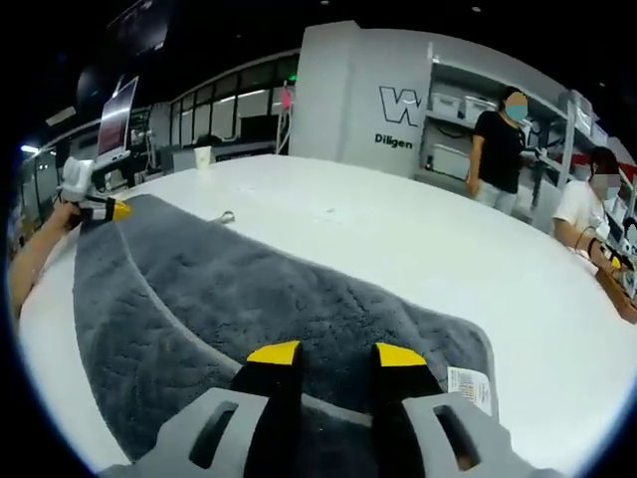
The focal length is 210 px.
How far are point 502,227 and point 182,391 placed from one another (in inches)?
27.43

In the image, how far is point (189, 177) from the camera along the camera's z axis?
553 millimetres

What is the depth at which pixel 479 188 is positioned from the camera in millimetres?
1045

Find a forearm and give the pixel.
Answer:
(35,257)

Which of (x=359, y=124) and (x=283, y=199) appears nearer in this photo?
(x=283, y=199)

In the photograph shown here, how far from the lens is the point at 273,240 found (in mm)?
254

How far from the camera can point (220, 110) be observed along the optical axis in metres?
3.472

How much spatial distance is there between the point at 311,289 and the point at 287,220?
155 millimetres

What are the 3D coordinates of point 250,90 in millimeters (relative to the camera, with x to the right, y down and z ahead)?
(-1528, -3062, 3038)

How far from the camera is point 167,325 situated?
12.0cm

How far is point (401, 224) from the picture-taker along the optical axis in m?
0.344

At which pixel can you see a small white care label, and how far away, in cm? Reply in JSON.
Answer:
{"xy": [468, 387], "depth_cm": 9.4}

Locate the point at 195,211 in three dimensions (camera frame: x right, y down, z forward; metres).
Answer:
(-0.234, -0.063, 0.313)

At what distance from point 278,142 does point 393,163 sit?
150.0 cm

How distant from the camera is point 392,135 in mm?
2159

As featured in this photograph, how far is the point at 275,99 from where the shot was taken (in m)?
2.967

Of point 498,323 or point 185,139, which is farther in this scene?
point 185,139

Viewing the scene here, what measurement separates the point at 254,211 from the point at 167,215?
166 millimetres

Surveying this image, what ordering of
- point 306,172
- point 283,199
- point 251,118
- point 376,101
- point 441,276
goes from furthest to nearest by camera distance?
1. point 251,118
2. point 376,101
3. point 306,172
4. point 283,199
5. point 441,276
